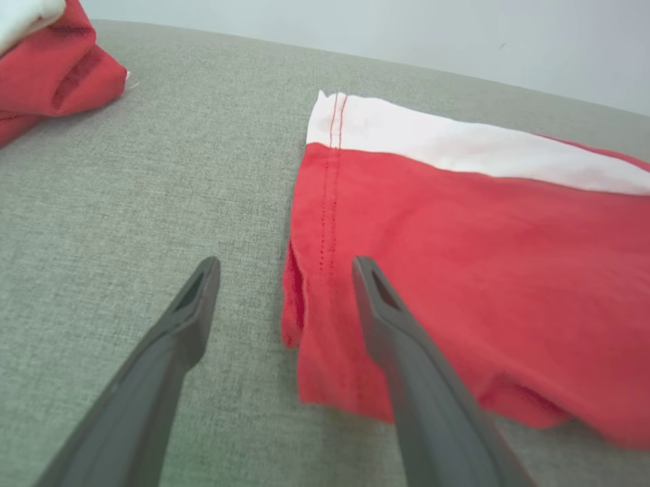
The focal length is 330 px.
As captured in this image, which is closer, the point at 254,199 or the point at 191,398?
the point at 191,398

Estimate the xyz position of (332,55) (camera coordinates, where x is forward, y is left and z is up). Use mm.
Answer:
(313, -6, 174)

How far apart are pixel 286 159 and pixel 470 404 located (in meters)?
0.152

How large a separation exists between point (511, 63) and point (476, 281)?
52.8cm

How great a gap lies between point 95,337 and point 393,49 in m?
0.554

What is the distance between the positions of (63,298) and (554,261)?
0.205 m

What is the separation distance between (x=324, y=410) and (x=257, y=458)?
0.027 m

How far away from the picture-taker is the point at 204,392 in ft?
0.349

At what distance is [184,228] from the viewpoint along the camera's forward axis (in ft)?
0.472

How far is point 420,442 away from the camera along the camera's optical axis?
0.209ft

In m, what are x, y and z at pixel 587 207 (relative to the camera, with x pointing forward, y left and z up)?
(0.180, -0.132, 0.018)

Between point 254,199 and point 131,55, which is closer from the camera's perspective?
point 254,199

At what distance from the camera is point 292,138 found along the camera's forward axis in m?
0.201

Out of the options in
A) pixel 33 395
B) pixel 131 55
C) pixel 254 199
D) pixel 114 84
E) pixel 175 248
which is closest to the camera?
pixel 33 395

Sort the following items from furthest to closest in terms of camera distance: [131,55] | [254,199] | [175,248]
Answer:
[131,55] → [254,199] → [175,248]

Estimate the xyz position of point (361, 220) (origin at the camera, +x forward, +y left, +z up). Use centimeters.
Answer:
(15.2, -1.6, 1.0)

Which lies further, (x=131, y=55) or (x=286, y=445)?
(x=131, y=55)

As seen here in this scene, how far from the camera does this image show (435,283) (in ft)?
0.453

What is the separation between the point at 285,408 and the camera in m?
0.109

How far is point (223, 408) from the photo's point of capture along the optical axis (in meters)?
0.105

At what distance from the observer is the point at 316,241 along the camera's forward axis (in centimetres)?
13.9

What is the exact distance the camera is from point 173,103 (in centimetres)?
20.7

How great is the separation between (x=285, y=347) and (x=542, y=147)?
177mm
